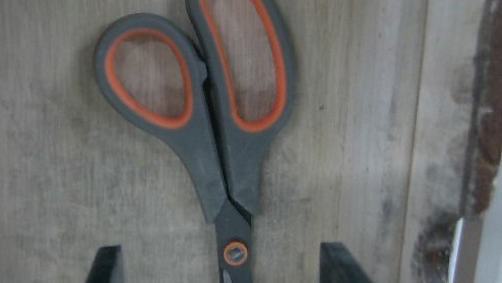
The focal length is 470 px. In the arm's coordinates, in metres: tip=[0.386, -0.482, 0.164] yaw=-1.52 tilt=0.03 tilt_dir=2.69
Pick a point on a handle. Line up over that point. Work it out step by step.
Handle: pixel (245, 140)
Going straight down, the gripper lands at: (215, 221)
Offset right in the image: about 0.013 m
Offset up in the image: about 0.034 m
Image right, in the arm's axes = (cos(yaw), sin(yaw)) = (cos(-1.52), sin(-1.52)) = (0.051, -0.999)
Image up, in the arm's axes = (-sin(yaw), cos(yaw)) = (0.999, 0.051)
Move = offset right * image right + offset up * image up = 0.013 * (0.051, -0.999) + 0.034 * (0.999, 0.051) = (0.035, -0.011) m
Goal = tip + move = (0.386, -0.482) + (0.035, -0.011) = (0.421, -0.493) m
Length of the move = sqrt(0.035^2 + (-0.011)^2) = 0.037 m
Lined up before the move (within 0.02 m)? 0.037 >= 0.02, so no
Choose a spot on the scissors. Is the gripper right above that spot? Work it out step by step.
Scissors: pixel (220, 146)
Going straight down, the gripper lands at: (215, 221)
Offset right in the image: about 0.003 m
Offset up in the image: about 0.032 m
Image right, in the arm's axes = (cos(yaw), sin(yaw)) = (cos(-1.52), sin(-1.52)) = (0.051, -0.999)
Image up, in the arm's axes = (-sin(yaw), cos(yaw)) = (0.999, 0.051)
Move = offset right * image right + offset up * image up = 0.003 * (0.051, -0.999) + 0.032 * (0.999, 0.051) = (0.032, -0.001) m
Goal = tip + move = (0.386, -0.482) + (0.032, -0.001) = (0.418, -0.483) m
Length of the move = sqrt(0.032^2 + (-0.001)^2) = 0.032 m
Lined up (within 0.02 m)? 0.032 >= 0.02, so no
